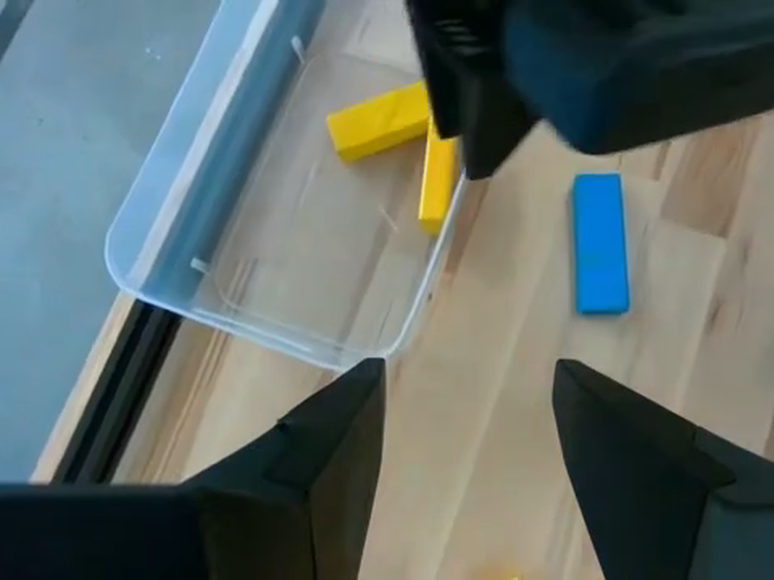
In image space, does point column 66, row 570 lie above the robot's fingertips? no
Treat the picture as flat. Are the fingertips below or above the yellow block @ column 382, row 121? below
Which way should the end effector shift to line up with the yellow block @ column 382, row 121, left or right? left
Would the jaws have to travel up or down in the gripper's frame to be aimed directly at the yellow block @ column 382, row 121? up
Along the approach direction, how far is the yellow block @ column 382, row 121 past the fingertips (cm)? 21.4 centimetres
